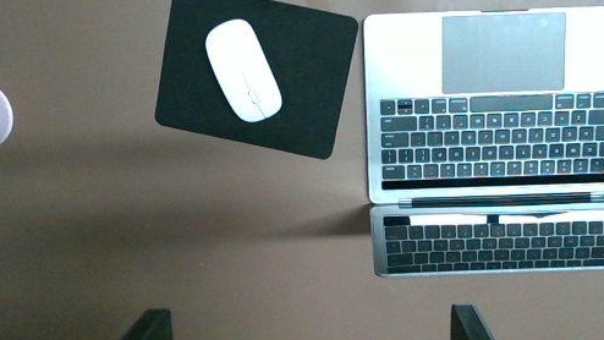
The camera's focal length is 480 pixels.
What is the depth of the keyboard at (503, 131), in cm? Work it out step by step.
True size ≈ 9.9 cm
Edges: (502, 96), (505, 184)
Apparent size = √((505 - 502)² + (184 - 96)²) = 88 px
Depth = focal length × true size / apparent size = 480 × 9.9 / 88 = 54.0 cm
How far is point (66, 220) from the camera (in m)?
0.562
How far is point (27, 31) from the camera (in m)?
0.527
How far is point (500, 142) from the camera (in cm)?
52.8
